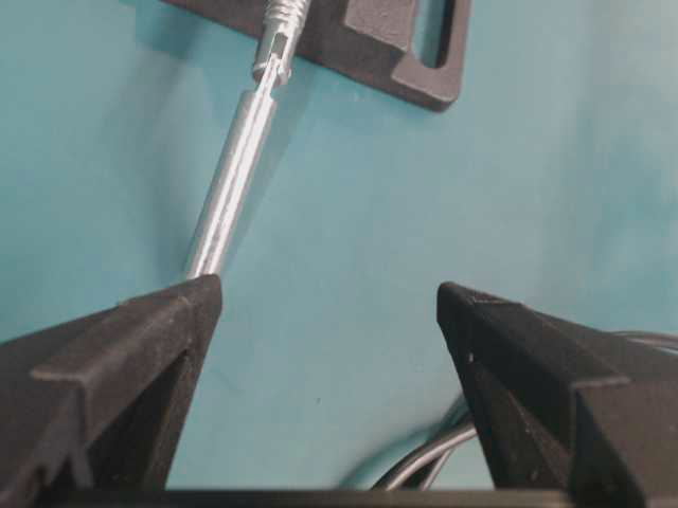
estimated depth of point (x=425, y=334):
248 millimetres
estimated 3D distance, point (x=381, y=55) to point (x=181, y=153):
86 millimetres
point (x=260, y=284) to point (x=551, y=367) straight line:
137 millimetres
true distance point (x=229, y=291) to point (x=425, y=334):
75 millimetres
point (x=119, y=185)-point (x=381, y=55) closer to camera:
point (x=119, y=185)
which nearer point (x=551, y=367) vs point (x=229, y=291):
point (x=551, y=367)
